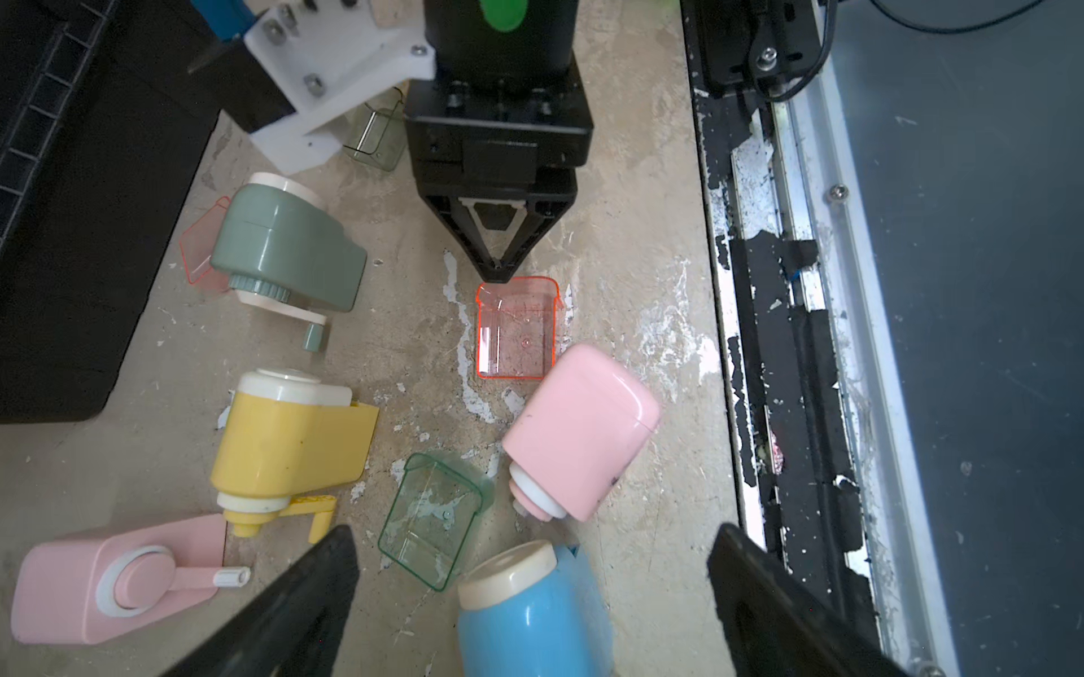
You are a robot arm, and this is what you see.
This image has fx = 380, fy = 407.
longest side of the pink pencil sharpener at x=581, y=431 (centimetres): 8.0
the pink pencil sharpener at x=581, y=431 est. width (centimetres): 5.1
